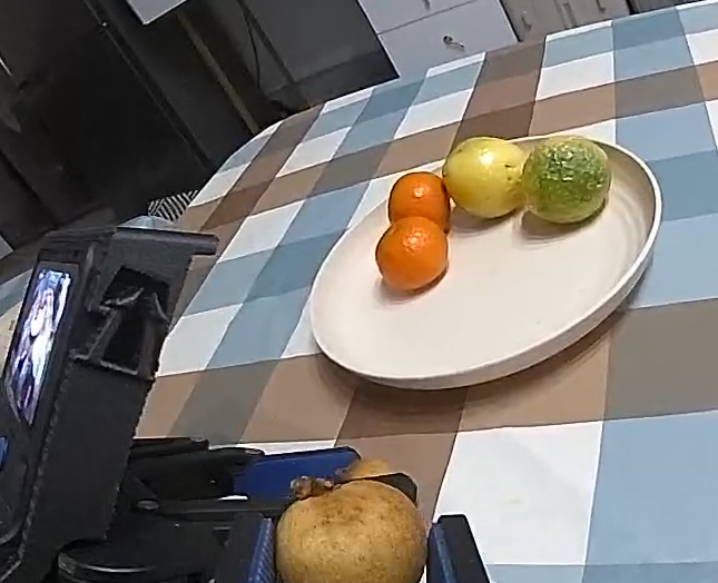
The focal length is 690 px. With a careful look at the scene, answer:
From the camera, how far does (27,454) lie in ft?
0.532

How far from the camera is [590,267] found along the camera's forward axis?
348 mm

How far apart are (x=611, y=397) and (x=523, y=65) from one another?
1.407ft

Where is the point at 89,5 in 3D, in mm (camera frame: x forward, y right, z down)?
(2053, -898, -996)

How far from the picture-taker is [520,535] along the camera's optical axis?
0.249m

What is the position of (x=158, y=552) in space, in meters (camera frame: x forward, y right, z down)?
(0.173, -0.056, 0.071)

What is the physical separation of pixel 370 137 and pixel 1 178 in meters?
2.975

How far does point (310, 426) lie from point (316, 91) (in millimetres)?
2421

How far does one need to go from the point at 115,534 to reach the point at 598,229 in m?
0.298

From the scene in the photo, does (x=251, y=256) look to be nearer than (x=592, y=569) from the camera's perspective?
No

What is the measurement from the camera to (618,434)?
263 mm

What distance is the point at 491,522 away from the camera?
260mm

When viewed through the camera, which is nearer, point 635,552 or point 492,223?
point 635,552

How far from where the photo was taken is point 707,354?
0.271 metres

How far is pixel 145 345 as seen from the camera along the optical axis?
6.77 inches

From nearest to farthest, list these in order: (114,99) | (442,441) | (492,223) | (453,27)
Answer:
1. (442,441)
2. (492,223)
3. (453,27)
4. (114,99)

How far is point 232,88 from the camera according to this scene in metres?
2.419

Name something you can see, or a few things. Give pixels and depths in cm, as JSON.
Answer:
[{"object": "larger brown round fruit", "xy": [351, 544], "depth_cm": 11.5}]
